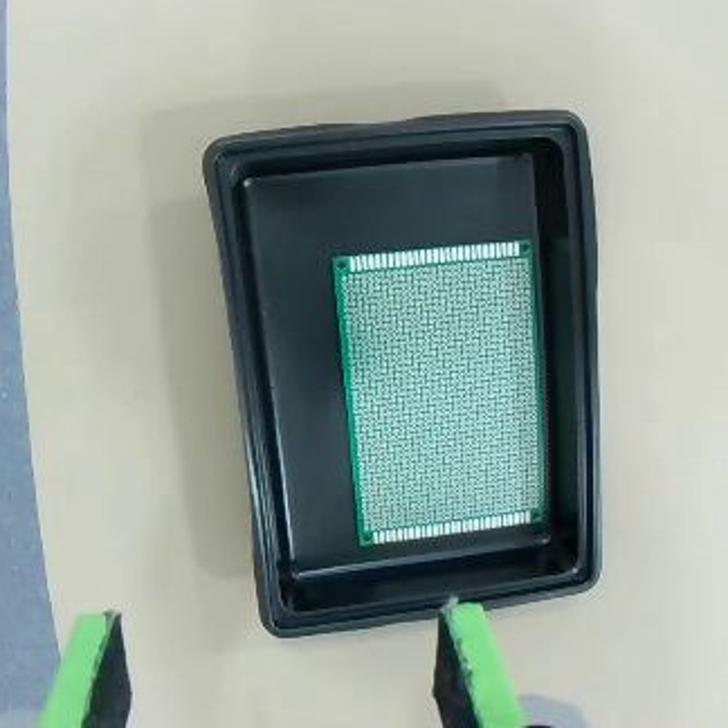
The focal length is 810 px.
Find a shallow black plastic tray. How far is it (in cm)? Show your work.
Location: (304, 196)
Endpoints: (238, 388), (593, 344)
Size in the image = √((593 − 238)² + (388 − 344)²) = 358 px
Real size ≈ 13.3 cm
Depth = focal length × real size / size in the image = 810 × 13.3 / 358 = 30.1 cm
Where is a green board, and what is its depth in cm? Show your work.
Location: (439, 320)
Endpoints: (432, 250), (458, 534)
Size in the image = √((458 − 432)² + (534 − 250)²) = 285 px
Real size ≈ 11.9 cm
Depth = focal length × real size / size in the image = 810 × 11.9 / 285 = 33.8 cm
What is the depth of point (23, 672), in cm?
132.5
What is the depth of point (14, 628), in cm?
130.2
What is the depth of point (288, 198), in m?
0.298
